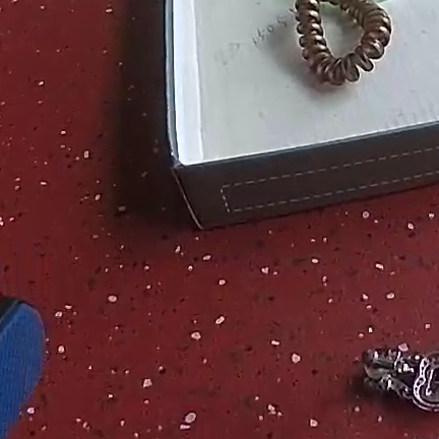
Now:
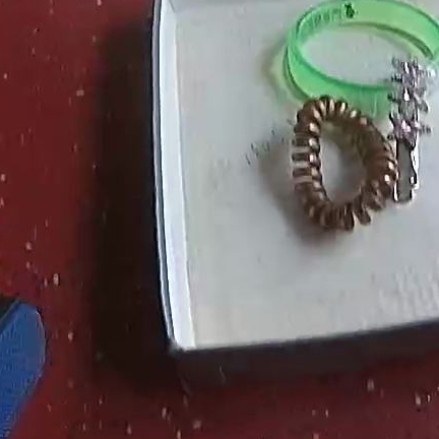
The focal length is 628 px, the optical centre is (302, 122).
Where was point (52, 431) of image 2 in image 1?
[77, 276]
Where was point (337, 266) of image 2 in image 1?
[335, 111]
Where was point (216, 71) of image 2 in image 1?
out of view
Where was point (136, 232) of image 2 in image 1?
[157, 109]
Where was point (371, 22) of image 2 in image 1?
out of view
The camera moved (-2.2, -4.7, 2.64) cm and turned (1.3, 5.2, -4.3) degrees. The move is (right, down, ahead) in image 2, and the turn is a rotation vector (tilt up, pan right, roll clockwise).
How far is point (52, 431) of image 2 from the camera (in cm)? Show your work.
Match in image 1: (77, 276)
Lens distortion: too large to triangulate
Depth: about 17.4 cm
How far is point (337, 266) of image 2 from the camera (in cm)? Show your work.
Match in image 1: (335, 111)
Lens distortion: small
Corrected for the turn = (335, 111) rotated by (-1.3, -5.2, 4.3) degrees = (278, 126)
Shift in y = 126 - 266 = -140 px
Pixels from centre = 126 - 122 = 4 px
Depth = (focal length * move down - pixels from centre * move ahead) / shift = (628 * (-4.7) - 4 * 2.64) / (-140) = (-2951.6 - 10.56) / (-140) = -2962.16 / (-140) = 21.2 cm
